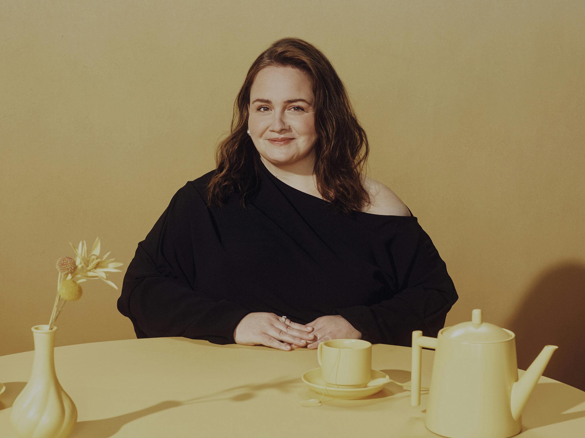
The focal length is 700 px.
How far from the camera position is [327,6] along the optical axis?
279cm

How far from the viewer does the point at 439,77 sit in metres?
2.83

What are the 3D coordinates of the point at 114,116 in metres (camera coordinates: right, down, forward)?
(-0.70, -0.41, 2.73)

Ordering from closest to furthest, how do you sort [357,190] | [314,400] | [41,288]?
[314,400]
[357,190]
[41,288]

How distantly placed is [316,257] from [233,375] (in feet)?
2.23

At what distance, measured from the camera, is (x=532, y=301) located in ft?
9.53

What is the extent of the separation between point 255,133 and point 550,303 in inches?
61.7

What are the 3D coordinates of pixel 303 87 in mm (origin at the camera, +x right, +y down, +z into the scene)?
(31, -381, 2019)

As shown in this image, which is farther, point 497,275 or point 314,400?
point 497,275

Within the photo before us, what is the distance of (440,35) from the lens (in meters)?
2.82

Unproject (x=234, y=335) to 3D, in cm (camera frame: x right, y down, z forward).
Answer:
(-13, 26, 156)

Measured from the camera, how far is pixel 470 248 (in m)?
2.89

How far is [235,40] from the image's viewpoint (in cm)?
277

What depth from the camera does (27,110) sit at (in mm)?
2689

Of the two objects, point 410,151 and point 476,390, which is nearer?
point 476,390

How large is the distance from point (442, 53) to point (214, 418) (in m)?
2.15

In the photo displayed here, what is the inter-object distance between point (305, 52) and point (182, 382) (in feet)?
3.72

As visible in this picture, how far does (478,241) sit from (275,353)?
5.40 ft

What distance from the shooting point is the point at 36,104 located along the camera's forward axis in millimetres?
2692

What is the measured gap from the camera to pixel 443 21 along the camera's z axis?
281 cm

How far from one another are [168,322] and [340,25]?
63.0 inches

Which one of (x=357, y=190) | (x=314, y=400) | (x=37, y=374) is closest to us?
(x=37, y=374)

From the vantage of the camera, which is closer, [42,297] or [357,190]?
[357,190]
